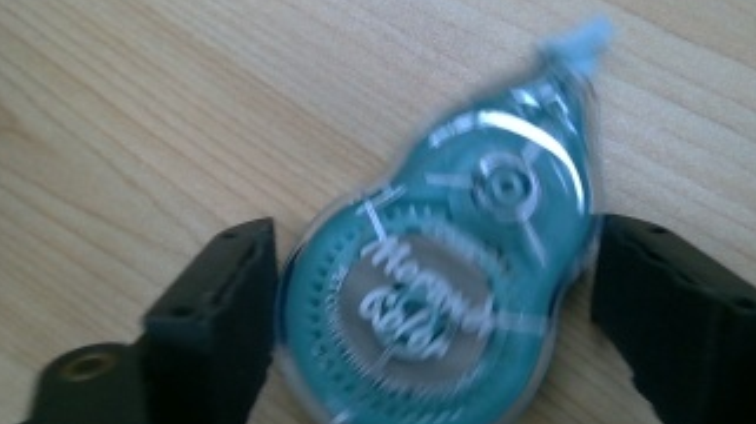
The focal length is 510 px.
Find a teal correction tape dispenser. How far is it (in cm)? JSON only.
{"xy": [432, 267], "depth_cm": 8.1}
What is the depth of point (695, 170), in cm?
11.0
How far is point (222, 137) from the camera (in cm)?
11.0
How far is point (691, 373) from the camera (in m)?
0.067
